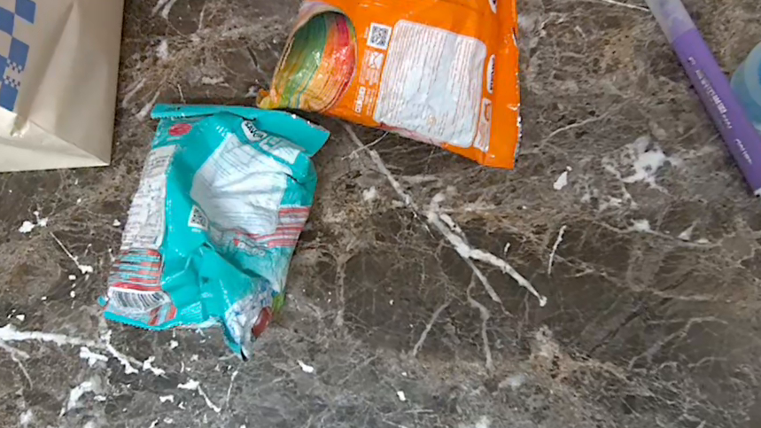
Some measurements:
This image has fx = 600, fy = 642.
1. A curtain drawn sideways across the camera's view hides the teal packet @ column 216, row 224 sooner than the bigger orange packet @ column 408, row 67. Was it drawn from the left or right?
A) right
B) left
B)
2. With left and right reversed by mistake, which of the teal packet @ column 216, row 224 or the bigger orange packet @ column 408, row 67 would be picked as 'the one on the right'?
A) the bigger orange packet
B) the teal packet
B)
